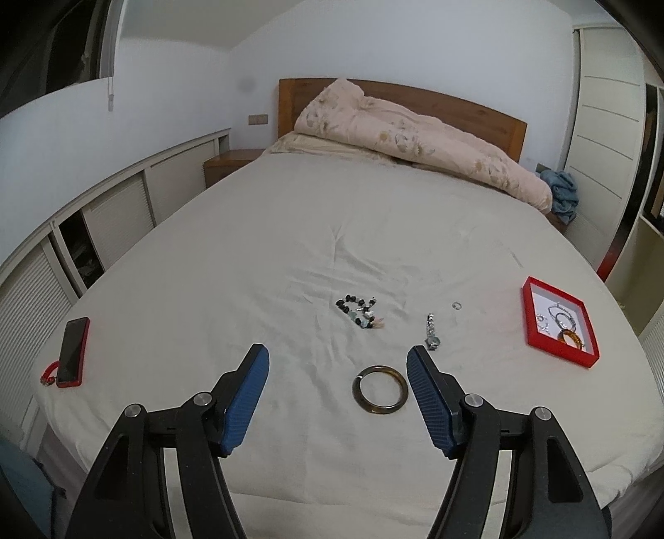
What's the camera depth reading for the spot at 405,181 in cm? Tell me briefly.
About 105.9 cm from the camera.
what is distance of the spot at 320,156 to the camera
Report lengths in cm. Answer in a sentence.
Its depth is about 131.6 cm.
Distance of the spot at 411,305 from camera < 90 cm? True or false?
true
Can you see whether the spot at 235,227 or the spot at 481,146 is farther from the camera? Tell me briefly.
Probably the spot at 481,146.
